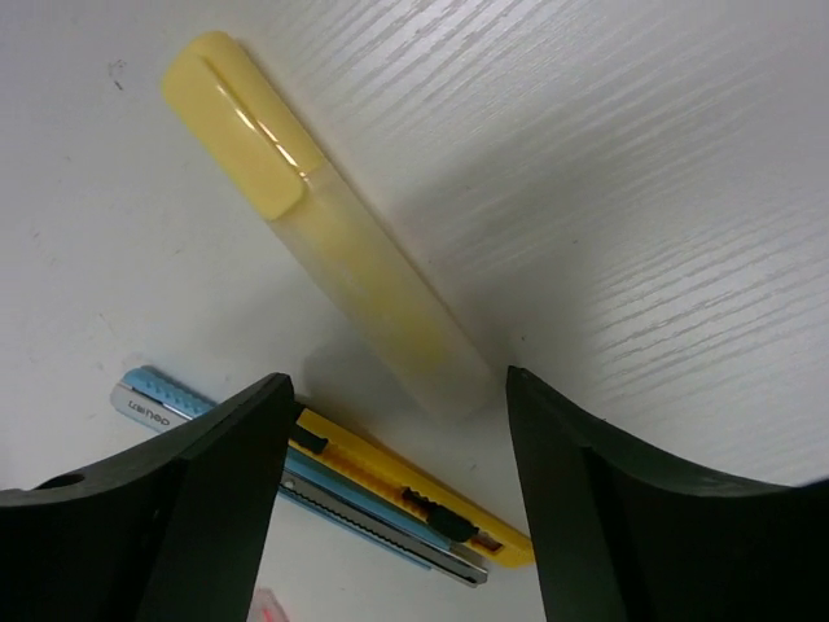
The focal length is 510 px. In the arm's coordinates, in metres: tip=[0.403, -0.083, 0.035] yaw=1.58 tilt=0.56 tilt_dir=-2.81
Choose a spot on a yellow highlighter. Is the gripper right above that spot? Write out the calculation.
Yellow highlighter: pixel (223, 97)
Where the gripper would land: (402, 374)
Offset right in the image ~ -0.040 m
Offset up in the image ~ 0.077 m
Image right, in the arm's axes = (cos(yaw), sin(yaw)) = (cos(1.58), sin(1.58)) = (-0.009, 1.000)
Image up, in the arm's axes = (-sin(yaw), cos(yaw)) = (-1.000, -0.009)
Move = offset right * image right + offset up * image up = -0.040 * (-0.009, 1.000) + 0.077 * (-1.000, -0.009) = (-0.077, -0.041) m
Target = tip + move = (0.403, -0.083) + (-0.077, -0.041) = (0.326, -0.124) m
Length of the move = sqrt((-0.077)**2 + (-0.041)**2) = 0.087 m
Lined up (within 0.02 m)? 0.087 >= 0.02, so no
